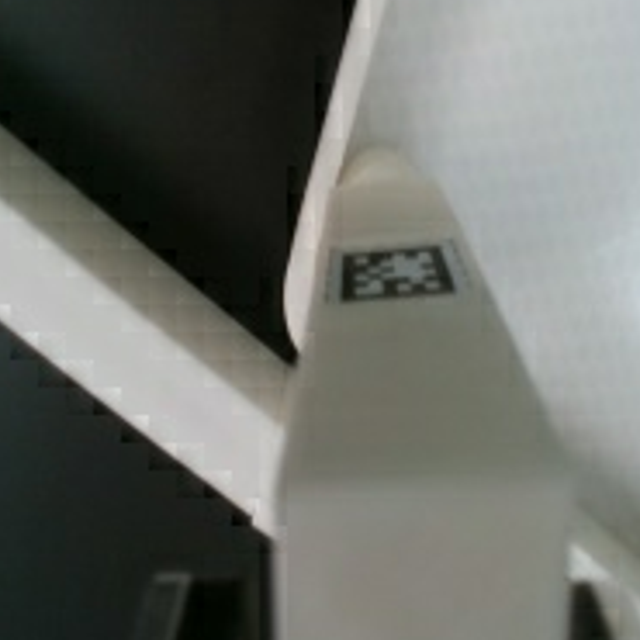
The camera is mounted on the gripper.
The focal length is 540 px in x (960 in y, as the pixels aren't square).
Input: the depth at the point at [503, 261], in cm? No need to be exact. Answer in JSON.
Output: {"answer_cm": 18}
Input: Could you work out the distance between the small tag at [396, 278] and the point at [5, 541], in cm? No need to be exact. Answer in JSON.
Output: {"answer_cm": 18}
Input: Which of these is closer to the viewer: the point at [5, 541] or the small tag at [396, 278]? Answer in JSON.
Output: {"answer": "small tag at [396, 278]"}
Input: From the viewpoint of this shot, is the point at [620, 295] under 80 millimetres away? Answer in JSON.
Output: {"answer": false}
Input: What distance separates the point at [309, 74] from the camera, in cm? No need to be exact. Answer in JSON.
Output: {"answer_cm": 18}
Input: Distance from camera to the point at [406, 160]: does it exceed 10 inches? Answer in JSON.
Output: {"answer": false}
